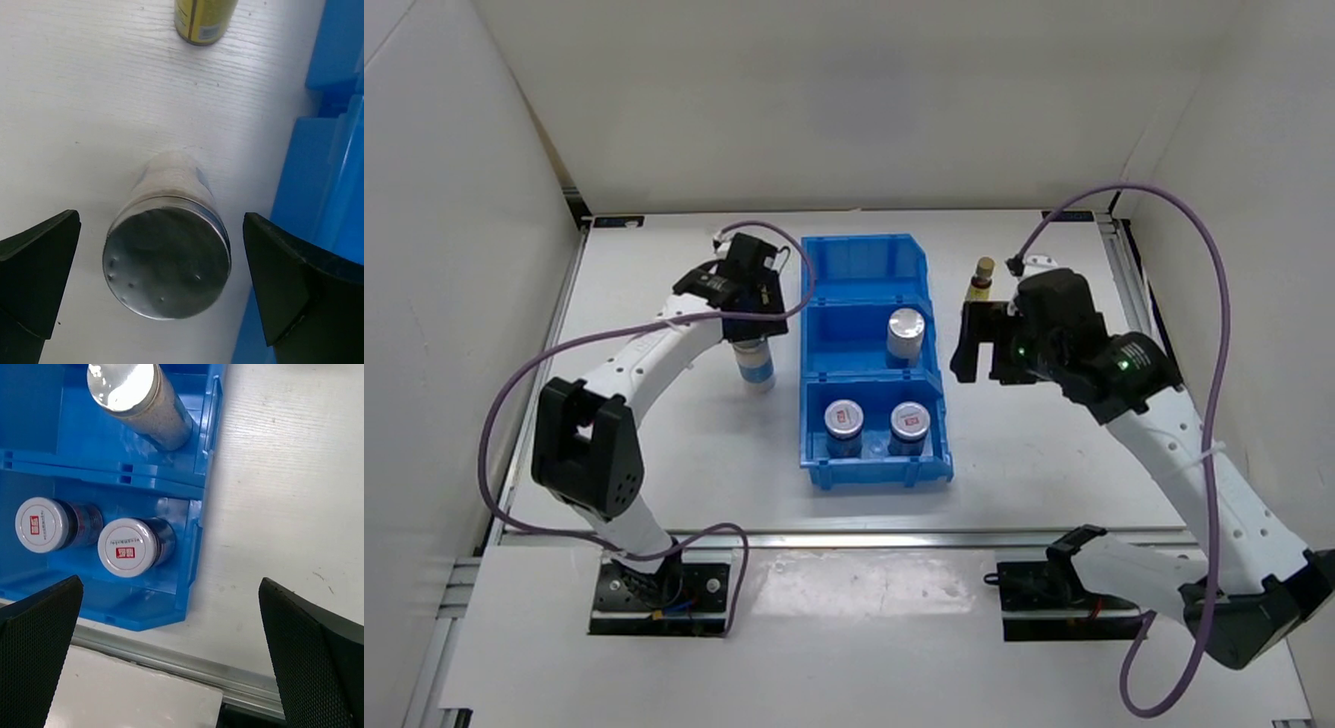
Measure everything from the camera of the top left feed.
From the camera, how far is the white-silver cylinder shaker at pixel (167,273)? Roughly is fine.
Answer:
13 centimeters
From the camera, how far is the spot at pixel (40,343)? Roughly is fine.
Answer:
11 centimeters
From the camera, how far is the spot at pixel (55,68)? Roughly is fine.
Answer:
25 centimeters
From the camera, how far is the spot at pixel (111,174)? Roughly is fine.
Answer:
27 centimeters
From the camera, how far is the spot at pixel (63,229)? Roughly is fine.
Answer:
13 centimeters
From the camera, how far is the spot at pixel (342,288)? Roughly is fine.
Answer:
6 centimeters
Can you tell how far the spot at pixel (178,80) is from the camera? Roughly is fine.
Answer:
25 centimeters
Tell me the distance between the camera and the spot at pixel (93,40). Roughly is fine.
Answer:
24 centimeters
